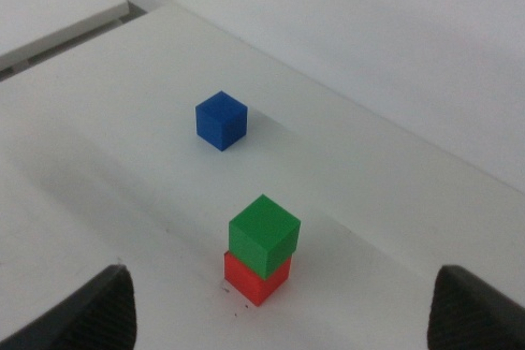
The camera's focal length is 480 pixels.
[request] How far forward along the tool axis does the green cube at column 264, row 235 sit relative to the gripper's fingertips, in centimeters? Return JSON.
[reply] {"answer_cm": 30.7}
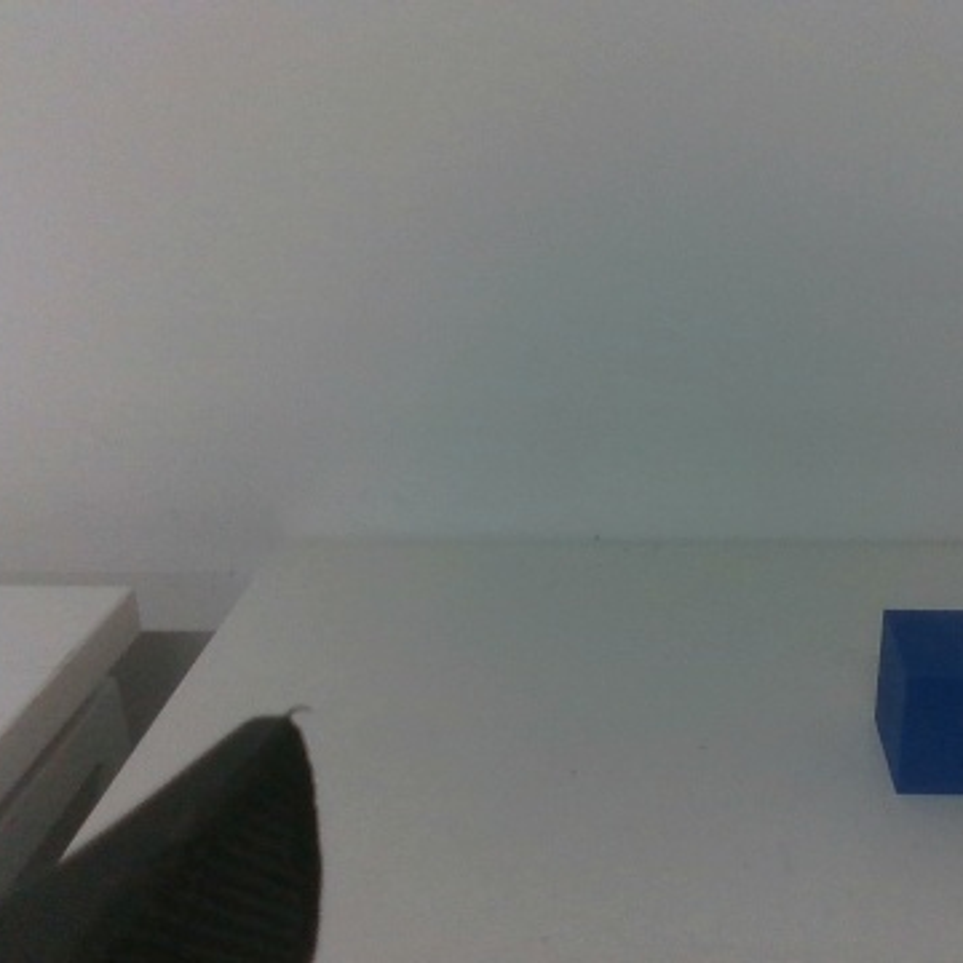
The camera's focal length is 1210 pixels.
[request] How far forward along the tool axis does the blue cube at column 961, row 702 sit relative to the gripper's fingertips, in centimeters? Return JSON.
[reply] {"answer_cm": 27.8}
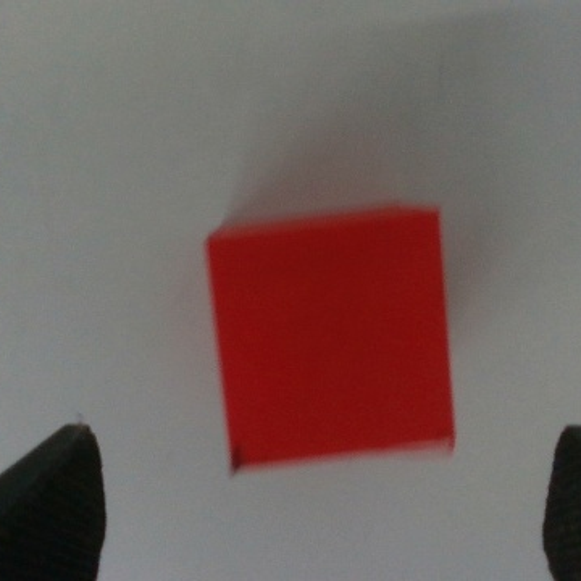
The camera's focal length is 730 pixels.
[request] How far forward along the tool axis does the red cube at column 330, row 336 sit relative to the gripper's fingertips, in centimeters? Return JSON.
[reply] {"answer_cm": 4.2}
